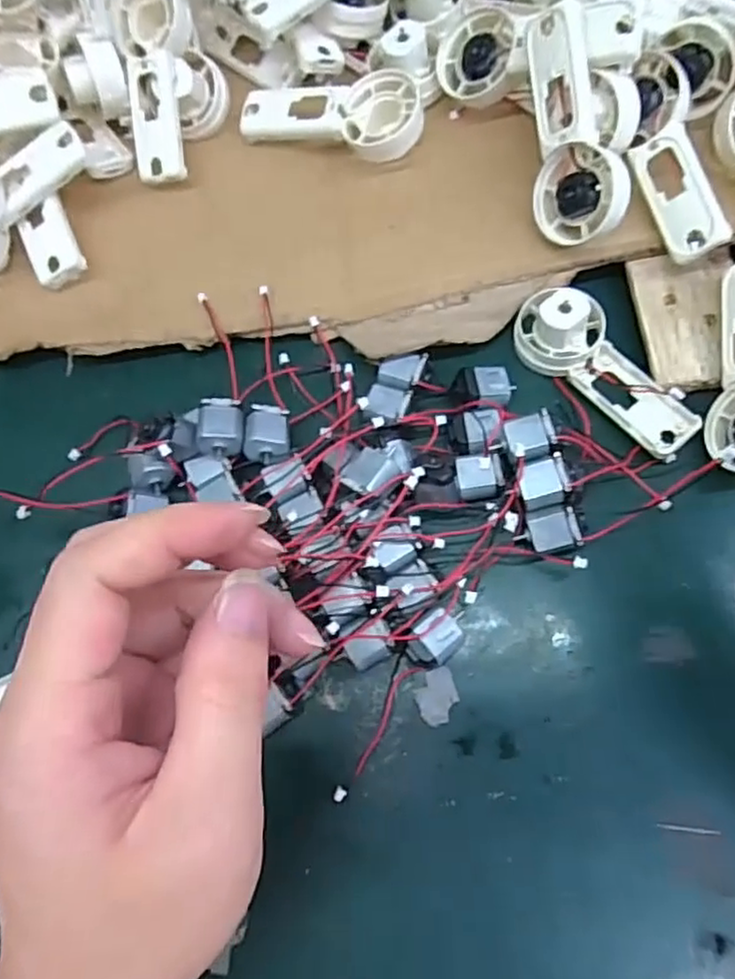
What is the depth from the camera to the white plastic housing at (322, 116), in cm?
33.1
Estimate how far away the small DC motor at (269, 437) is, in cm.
29.4
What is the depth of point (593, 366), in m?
0.29
